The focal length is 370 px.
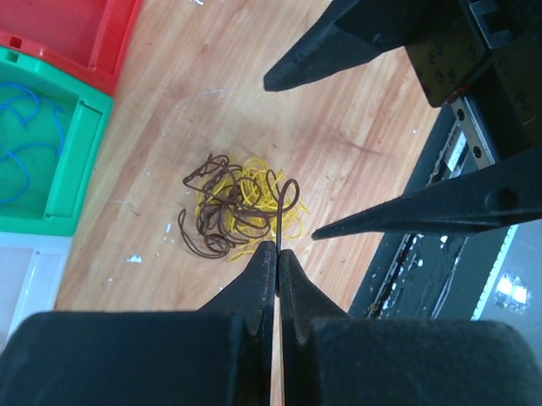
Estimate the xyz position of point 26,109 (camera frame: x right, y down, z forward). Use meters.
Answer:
(-0.211, -0.081, 0.318)

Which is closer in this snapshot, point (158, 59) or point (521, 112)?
point (521, 112)

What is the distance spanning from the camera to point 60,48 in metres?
0.323

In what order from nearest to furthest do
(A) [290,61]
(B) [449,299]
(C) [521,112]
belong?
(C) [521,112] < (A) [290,61] < (B) [449,299]

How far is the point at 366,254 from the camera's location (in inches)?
15.88

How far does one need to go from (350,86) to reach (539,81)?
11.31 inches

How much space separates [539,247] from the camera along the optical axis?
1.515 ft

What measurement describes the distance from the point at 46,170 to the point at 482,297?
0.493 m

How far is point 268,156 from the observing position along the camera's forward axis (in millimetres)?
374

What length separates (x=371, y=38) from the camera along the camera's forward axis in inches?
6.73

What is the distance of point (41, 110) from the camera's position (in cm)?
32.0

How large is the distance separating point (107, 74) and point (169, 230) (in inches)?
5.74

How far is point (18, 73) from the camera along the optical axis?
264 millimetres

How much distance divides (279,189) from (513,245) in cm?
31.5

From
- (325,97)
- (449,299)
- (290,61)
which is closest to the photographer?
(290,61)

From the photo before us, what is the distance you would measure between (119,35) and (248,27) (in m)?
0.126

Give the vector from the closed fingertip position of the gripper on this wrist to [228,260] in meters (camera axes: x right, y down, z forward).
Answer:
(-0.045, 0.038, 0.217)

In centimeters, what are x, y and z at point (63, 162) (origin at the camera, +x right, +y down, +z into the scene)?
(-16.2, -3.1, 28.7)

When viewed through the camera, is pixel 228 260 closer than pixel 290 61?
No

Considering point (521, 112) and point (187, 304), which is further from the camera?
point (187, 304)

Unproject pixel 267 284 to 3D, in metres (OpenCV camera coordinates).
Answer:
(-0.001, 0.022, 0.100)

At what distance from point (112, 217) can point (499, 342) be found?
349mm

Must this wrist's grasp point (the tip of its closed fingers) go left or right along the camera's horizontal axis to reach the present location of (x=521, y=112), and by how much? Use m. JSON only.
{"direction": "right", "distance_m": 0.089}

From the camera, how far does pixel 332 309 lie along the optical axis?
0.273 feet

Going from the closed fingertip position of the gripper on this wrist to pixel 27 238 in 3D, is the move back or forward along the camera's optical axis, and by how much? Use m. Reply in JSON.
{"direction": "forward", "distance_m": 0.121}

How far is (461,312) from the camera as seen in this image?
432mm

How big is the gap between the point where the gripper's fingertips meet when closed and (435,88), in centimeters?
11.2
